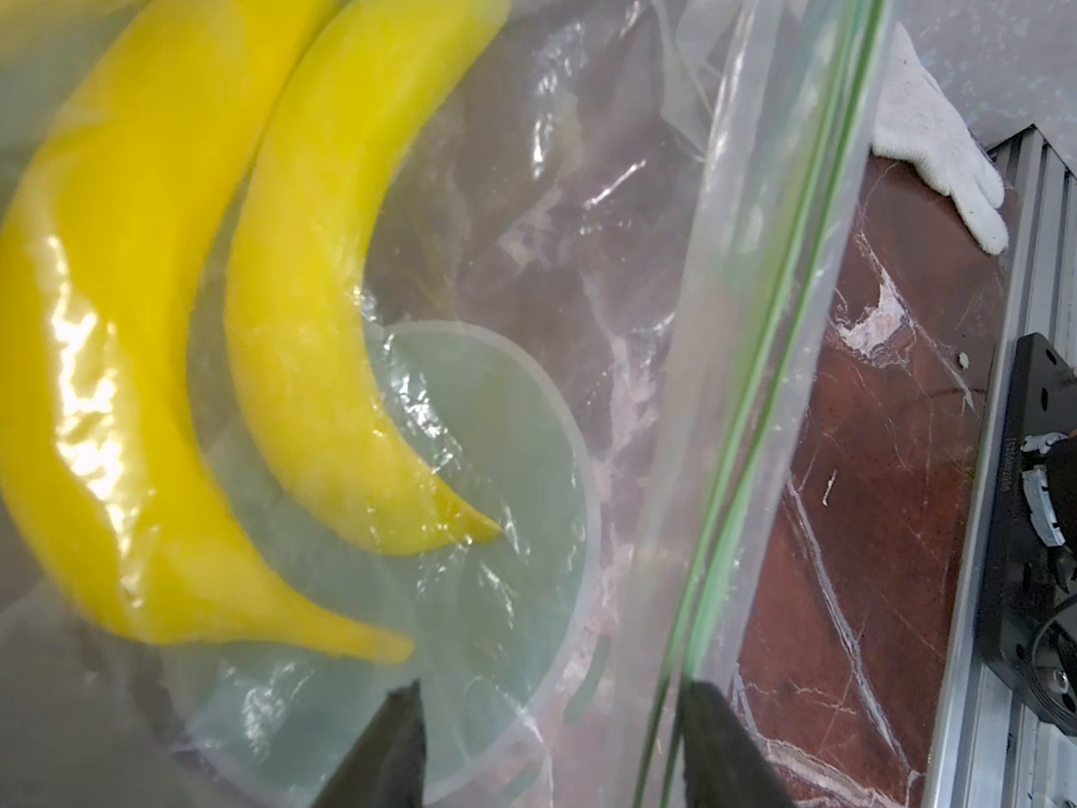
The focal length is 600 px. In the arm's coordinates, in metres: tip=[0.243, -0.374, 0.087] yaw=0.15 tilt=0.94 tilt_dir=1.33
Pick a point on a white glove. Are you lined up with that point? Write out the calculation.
White glove: pixel (921, 132)
Going straight down, the gripper lands at: (424, 680)
Gap right in the image: about 0.272 m
Gap up in the image: about 0.267 m
Image right, in the arm's axes = (cos(yaw), sin(yaw)) = (cos(0.15), sin(0.15)) = (0.989, 0.149)
Image up, in the arm's axes = (-sin(yaw), cos(yaw)) = (-0.149, 0.989)
Move = gap right * image right + gap up * image up = 0.272 * (0.989, 0.149) + 0.267 * (-0.149, 0.989) = (0.229, 0.305) m
Goal = tip + move = (0.243, -0.374) + (0.229, 0.305) = (0.472, -0.069) m
Length of the move = sqrt(0.229^2 + 0.305^2) = 0.381 m
Lined up (within 0.02 m)? 0.381 >= 0.02, so no
